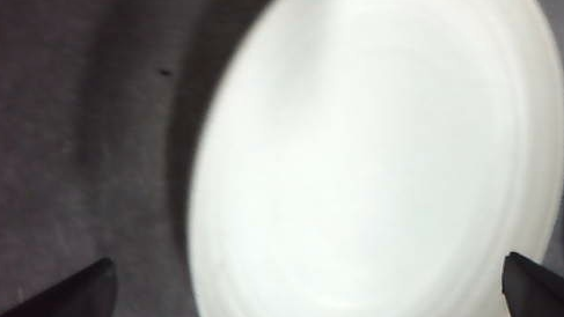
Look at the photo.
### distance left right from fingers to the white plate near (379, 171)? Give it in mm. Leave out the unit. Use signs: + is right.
29

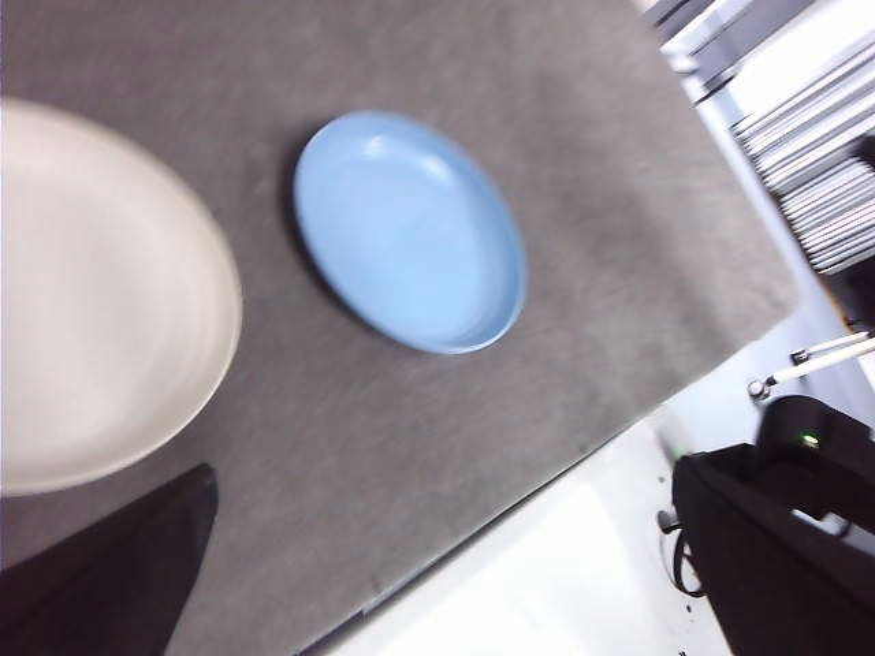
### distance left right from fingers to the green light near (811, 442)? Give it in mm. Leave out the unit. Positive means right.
271

